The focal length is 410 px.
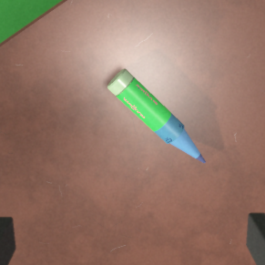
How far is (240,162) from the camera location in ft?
1.023

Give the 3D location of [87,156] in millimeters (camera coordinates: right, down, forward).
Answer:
(-32, 18, 295)

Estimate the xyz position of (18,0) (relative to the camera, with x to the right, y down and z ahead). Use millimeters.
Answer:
(-253, -293, 907)

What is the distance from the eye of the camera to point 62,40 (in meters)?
0.276

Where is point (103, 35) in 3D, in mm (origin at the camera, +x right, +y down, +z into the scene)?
(-20, -66, 278)

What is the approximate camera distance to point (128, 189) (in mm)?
305

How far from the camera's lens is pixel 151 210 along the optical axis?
311 mm

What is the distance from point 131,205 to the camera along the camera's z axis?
308mm

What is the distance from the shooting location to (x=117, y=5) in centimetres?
27.5

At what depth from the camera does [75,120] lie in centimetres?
28.9

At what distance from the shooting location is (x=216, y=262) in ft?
1.076

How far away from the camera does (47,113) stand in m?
0.285
